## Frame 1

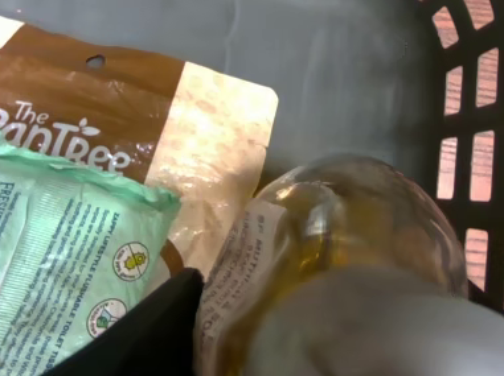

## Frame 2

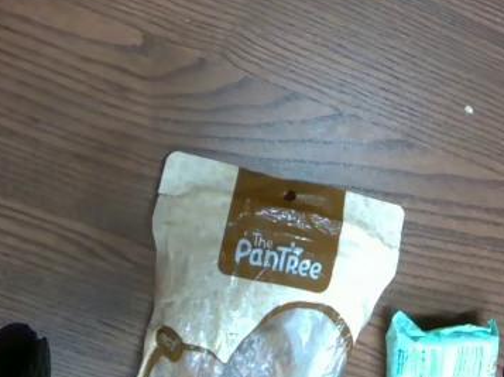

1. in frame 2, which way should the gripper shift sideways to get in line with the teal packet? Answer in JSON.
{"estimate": "right"}
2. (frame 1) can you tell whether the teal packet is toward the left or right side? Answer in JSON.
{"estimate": "left"}
